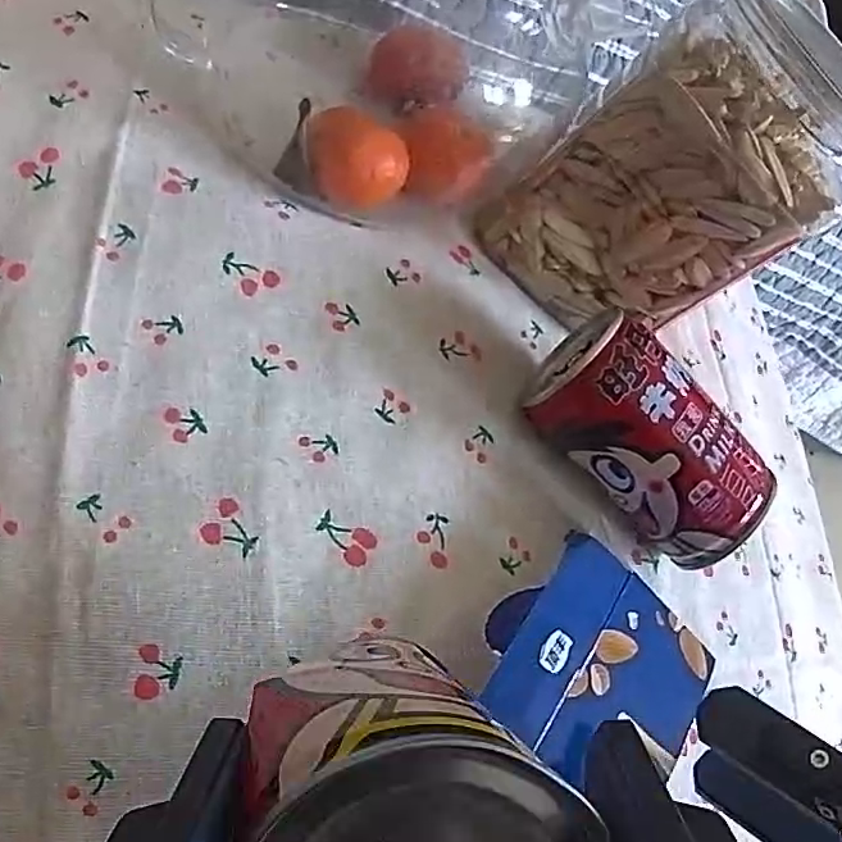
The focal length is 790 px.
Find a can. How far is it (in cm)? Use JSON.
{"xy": [611, 400], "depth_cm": 24.3}
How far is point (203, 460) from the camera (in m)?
0.20
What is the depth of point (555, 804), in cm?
9.4
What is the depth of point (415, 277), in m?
0.27
